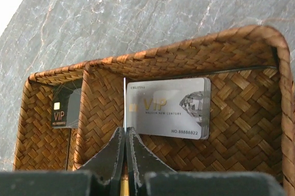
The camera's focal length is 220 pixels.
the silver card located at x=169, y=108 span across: 2.1 inches
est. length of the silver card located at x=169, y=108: 3.3 inches
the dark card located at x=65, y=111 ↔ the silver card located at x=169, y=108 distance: 4.8 inches
